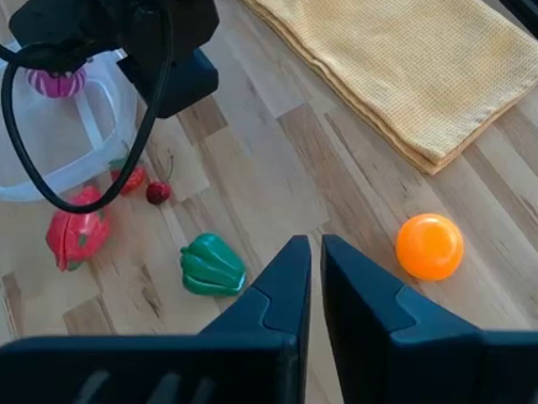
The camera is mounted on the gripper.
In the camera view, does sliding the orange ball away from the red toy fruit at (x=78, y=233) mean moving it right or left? right
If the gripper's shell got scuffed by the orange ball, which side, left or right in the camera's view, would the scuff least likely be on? left
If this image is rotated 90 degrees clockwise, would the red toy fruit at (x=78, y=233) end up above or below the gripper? above
